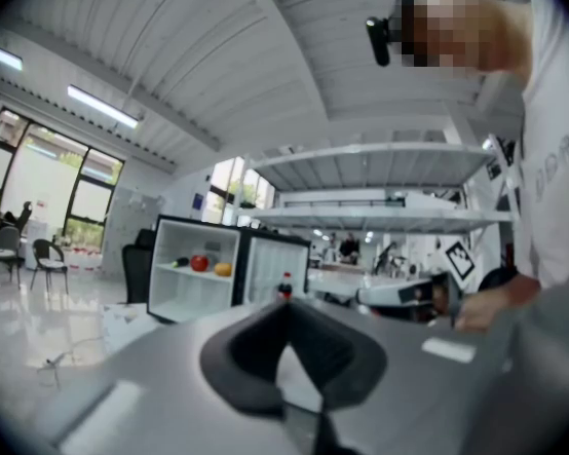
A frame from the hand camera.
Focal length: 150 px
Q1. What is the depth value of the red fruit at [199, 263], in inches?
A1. 23.9 in

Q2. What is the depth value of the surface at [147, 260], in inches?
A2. 40.2 in

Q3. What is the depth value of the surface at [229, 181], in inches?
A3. 201.0 in

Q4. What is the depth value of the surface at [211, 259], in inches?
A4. 29.8 in

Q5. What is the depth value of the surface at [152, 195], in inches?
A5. 112.7 in

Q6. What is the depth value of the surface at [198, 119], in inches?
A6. 74.4 in

